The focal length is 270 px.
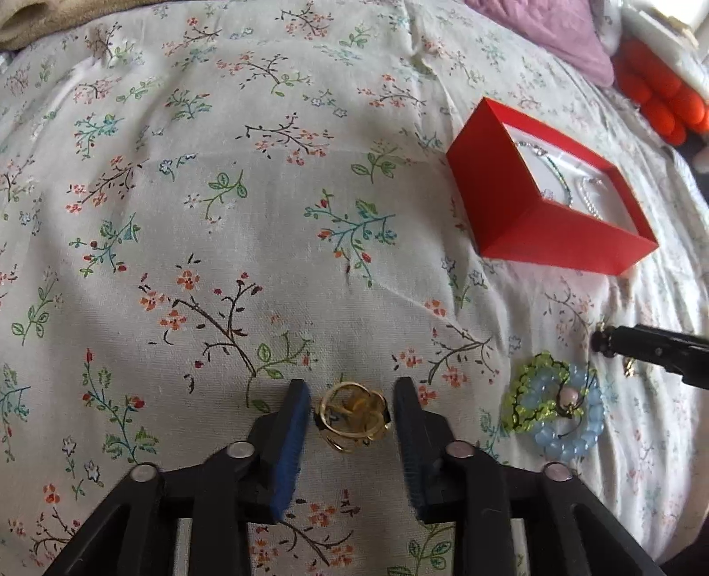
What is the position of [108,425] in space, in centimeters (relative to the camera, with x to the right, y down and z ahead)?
(-10.5, 5.4, 10.0)

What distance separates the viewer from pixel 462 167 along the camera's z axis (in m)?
0.198

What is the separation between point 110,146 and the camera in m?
0.158

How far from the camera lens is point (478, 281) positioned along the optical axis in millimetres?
168

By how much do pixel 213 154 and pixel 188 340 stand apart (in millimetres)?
108

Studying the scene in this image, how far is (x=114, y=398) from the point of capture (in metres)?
0.104

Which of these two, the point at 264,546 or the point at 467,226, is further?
the point at 467,226

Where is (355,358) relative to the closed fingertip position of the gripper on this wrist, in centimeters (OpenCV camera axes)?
(0.1, -0.9, 0.4)

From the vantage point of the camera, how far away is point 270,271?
0.462 ft

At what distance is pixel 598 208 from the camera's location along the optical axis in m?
0.207

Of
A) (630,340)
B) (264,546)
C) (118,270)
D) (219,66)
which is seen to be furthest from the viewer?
(219,66)

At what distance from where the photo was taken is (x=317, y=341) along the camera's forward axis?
13.3cm

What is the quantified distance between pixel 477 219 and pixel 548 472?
15.6cm

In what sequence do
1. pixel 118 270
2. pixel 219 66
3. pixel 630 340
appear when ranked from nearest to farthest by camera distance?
pixel 118 270 < pixel 630 340 < pixel 219 66

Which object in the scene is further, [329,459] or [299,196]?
[299,196]

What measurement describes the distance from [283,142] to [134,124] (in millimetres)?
121

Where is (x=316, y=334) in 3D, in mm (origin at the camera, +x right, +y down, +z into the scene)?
(-16, 15, 134)

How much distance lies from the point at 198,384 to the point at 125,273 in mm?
67

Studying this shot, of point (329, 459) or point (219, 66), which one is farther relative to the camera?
point (219, 66)

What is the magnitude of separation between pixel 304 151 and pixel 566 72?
52.7 centimetres

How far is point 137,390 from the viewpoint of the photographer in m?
0.108

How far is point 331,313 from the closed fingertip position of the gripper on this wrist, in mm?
31

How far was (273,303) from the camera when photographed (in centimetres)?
13.5

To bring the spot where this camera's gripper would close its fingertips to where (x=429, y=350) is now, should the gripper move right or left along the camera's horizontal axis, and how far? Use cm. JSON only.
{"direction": "right", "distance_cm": 3.4}

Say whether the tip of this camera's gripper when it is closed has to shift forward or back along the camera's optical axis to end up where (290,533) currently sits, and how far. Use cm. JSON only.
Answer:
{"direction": "back", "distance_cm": 3.1}

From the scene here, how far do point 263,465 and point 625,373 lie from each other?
0.889 feet

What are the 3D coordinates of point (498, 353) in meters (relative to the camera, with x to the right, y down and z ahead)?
(0.076, 0.029, 0.157)
